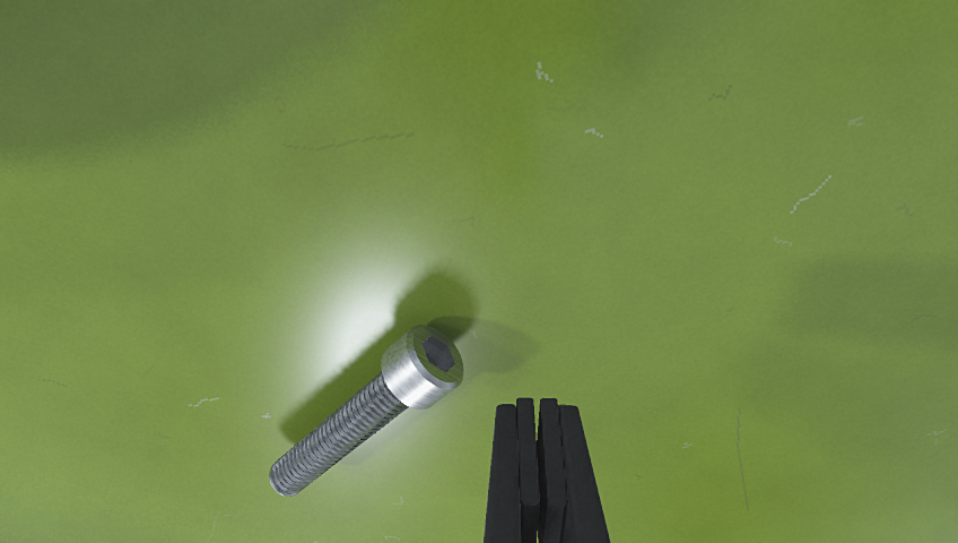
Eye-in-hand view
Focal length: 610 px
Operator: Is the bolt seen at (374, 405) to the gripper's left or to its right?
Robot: left
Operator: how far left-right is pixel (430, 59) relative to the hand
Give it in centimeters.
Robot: left: 1.7
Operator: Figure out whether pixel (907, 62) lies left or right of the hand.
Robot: right
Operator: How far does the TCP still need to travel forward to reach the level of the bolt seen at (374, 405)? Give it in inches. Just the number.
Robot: 1.2
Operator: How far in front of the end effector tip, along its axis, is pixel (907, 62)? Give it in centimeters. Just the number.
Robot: 3.9
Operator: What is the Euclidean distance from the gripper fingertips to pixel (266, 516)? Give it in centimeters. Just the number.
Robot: 12.2
